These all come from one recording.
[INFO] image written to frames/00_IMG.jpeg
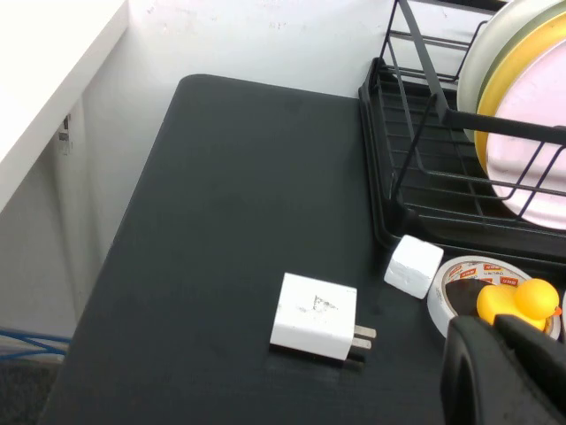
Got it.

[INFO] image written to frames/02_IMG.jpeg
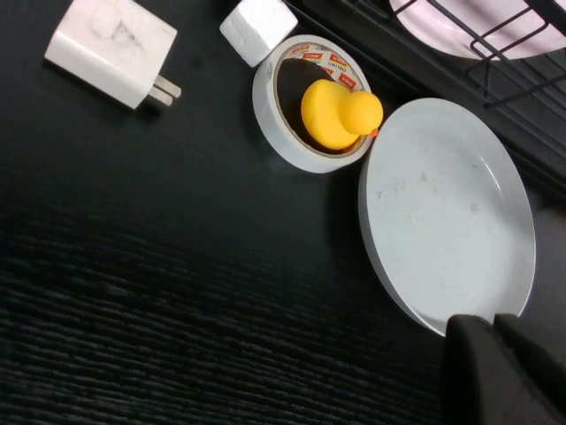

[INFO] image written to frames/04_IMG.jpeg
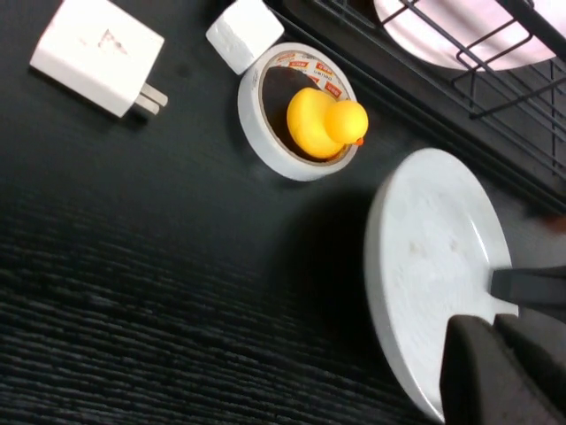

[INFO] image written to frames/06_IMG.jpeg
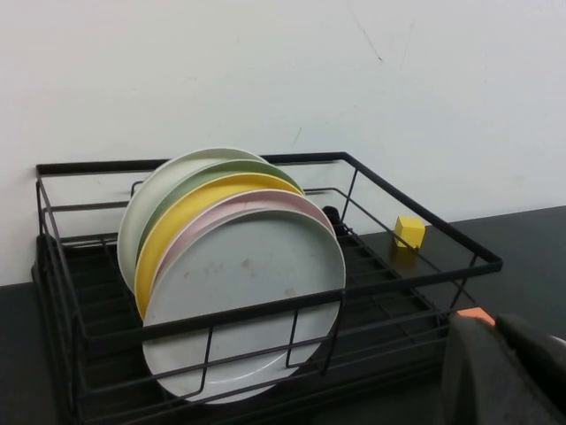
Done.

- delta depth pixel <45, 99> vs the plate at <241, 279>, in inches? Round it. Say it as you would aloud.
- three inches
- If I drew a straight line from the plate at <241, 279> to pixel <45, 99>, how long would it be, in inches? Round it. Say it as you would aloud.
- twelve inches
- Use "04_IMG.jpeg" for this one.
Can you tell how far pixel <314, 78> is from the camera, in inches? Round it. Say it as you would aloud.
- sixteen inches
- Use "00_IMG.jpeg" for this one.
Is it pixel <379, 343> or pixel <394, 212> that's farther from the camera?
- pixel <394, 212>
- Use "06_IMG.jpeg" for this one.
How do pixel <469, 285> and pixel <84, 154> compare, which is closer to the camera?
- pixel <84, 154>
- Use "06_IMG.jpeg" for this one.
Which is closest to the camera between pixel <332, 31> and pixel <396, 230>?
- pixel <332, 31>
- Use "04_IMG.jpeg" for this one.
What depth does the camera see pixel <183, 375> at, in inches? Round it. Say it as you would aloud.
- twelve inches
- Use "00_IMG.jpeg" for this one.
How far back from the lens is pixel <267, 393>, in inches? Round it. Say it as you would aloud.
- thirteen inches
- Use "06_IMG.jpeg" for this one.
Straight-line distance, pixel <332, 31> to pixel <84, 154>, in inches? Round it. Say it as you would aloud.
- thirteen inches
